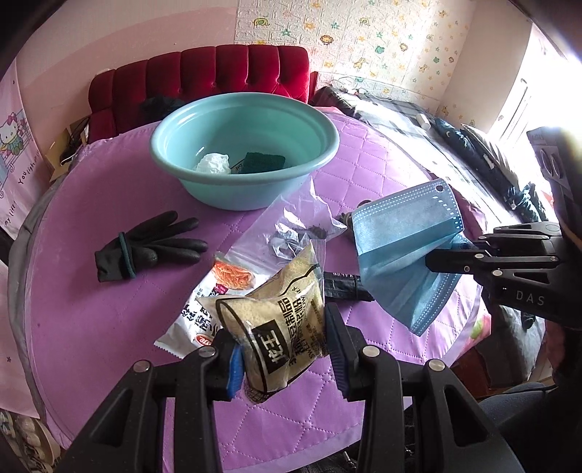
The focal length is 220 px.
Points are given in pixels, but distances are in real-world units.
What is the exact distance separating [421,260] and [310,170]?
0.147m

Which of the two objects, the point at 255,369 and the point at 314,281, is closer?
the point at 255,369

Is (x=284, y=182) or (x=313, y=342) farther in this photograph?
(x=284, y=182)

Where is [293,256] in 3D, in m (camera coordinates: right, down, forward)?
(0.007, 0.005, 0.256)

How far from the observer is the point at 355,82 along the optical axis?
1.205m

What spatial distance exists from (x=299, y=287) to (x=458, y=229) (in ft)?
0.417

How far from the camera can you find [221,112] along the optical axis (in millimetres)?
343

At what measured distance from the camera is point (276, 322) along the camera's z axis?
0.306ft

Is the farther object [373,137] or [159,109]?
[159,109]

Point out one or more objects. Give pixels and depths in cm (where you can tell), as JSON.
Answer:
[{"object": "white snack packet", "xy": [204, 312]}, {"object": "black glove", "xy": [146, 246], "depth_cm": 22.4}, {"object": "clear zip bag", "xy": [294, 226]}, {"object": "teal basin", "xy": [240, 185], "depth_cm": 20.9}]

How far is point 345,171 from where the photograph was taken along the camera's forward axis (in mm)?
383

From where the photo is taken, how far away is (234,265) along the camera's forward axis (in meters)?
0.245

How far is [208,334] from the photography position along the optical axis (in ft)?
0.633

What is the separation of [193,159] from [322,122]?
22.1 centimetres

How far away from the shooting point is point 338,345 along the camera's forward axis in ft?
0.276

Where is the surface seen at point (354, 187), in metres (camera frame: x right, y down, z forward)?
(0.116, -0.111, 0.361)

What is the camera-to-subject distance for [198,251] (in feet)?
0.842

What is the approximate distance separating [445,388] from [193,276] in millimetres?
259
